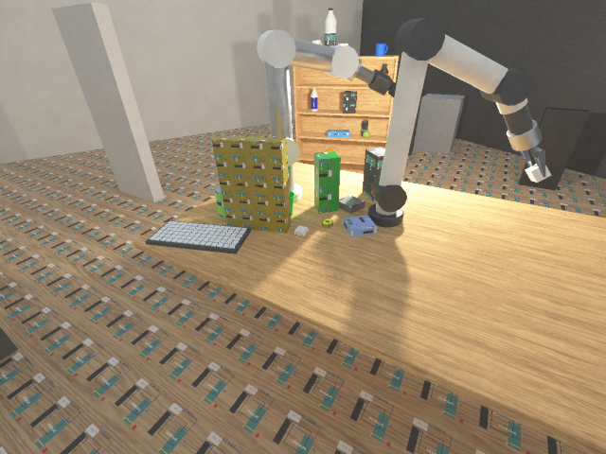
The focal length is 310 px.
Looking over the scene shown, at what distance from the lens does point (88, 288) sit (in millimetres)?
1717

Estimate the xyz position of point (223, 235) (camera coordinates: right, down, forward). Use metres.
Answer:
(-0.249, 0.028, 0.960)

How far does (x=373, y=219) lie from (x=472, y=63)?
1.638 feet

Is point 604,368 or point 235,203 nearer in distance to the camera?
point 604,368

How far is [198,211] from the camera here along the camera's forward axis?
113.5 centimetres

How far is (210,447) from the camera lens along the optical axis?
40.40 inches

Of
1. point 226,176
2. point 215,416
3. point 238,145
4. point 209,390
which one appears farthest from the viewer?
point 209,390

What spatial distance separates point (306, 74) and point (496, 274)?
232.4cm

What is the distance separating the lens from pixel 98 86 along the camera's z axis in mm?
2240

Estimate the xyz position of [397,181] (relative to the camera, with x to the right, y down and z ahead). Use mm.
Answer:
(291, -142, 942)

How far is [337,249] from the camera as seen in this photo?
35.81 inches

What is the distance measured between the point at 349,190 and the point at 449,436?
93.9 cm

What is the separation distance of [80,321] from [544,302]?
6.147 ft

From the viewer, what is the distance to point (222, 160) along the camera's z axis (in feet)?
2.959

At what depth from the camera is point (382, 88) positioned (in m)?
1.106

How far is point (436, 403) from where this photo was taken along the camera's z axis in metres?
1.130

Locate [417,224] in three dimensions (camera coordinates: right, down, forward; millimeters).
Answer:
(379, -8, 1015)

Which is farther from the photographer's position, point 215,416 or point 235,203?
point 215,416

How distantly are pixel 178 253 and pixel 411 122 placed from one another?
0.774 meters

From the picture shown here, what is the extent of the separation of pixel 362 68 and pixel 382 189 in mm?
469

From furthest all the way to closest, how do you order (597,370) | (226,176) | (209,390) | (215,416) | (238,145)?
(209,390) → (215,416) → (226,176) → (238,145) → (597,370)

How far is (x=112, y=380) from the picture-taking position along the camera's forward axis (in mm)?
1240

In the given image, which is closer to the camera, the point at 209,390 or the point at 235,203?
the point at 235,203
